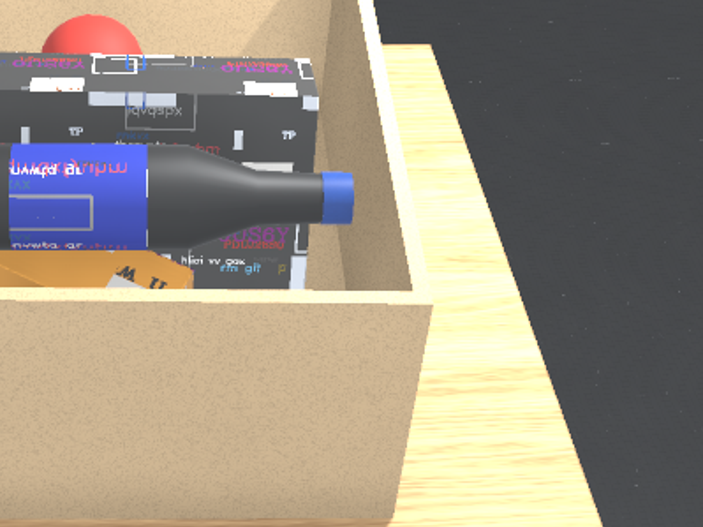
The distance between the lens and the bottle at (117,196) is 86.4 centimeters.
Taking depth into account, the bottle at (117,196) and pixel (157,173) are 2.6 centimeters apart.
The camera is separated from pixel (194,309) by 79.8 centimeters.
Comparing pixel (157,173) with pixel (192,41), the nearer to the camera is pixel (157,173).
As for pixel (665,154) and pixel (196,4), the farther away is pixel (665,154).
Depth comparison of pixel (259,432) and pixel (460,113): the farther is pixel (460,113).
Between pixel (192,41) and pixel (196,4), the distance is 3.2 centimeters.
